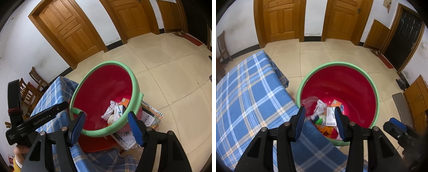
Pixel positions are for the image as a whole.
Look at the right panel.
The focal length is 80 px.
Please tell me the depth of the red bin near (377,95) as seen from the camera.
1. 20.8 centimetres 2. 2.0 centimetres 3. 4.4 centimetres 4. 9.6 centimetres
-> 1.
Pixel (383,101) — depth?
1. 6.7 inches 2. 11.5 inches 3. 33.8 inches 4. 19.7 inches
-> 3.
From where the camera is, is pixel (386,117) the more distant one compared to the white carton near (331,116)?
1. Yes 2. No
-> 1.
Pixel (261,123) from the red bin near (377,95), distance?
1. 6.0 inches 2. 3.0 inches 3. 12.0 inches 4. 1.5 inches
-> 3.
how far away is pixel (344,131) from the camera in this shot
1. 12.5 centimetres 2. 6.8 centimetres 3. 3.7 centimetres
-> 2.
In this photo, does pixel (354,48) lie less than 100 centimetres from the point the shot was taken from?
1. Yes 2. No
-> 2.
